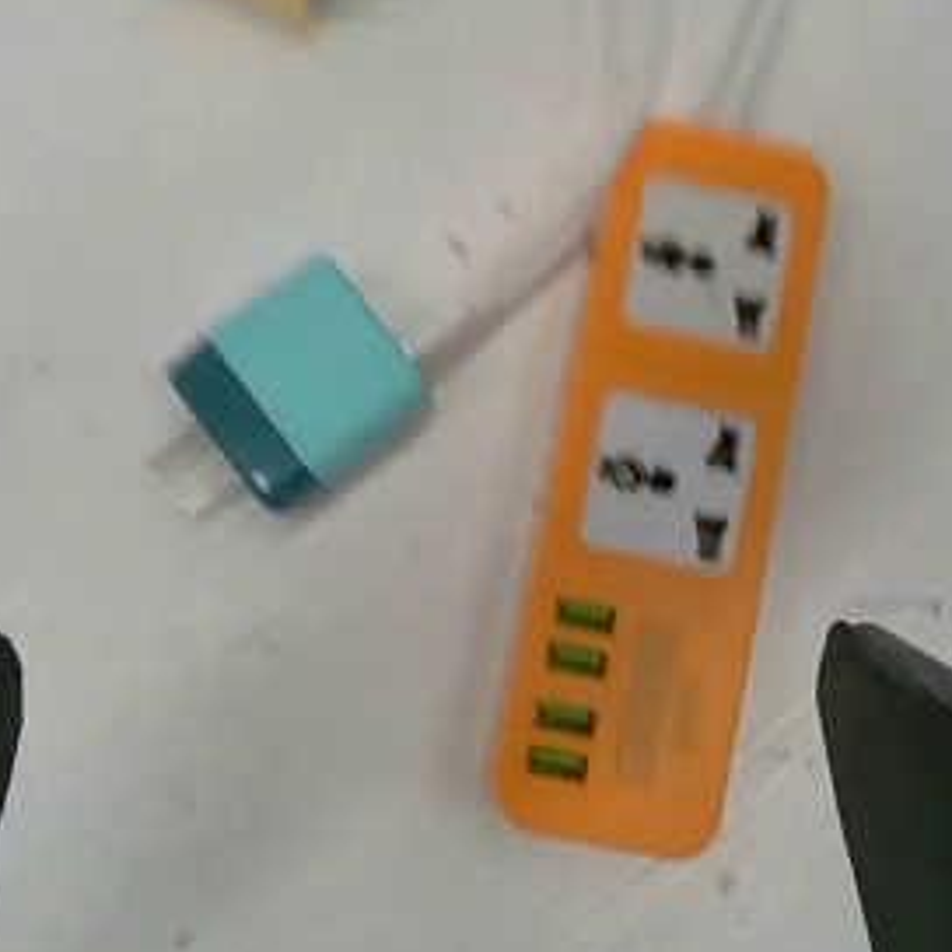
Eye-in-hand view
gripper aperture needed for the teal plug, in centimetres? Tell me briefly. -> Just about 4.3 centimeters.
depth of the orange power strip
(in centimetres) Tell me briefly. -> It's roughly 28.5 centimeters from the lens.
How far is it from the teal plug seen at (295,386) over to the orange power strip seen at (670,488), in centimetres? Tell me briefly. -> Roughly 8.1 centimeters.
